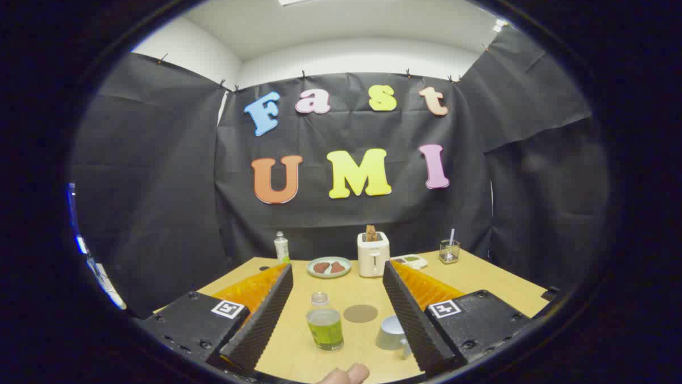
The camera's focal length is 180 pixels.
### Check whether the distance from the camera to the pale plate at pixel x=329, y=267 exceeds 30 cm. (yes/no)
Yes.

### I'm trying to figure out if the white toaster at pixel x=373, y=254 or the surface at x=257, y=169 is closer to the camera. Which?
The white toaster at pixel x=373, y=254.

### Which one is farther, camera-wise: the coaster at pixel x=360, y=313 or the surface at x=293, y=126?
The surface at x=293, y=126.

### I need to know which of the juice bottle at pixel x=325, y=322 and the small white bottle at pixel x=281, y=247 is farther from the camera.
The small white bottle.

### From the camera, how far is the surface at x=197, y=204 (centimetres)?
76.5 cm.

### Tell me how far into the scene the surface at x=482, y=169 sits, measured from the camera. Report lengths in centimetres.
96.0 cm.

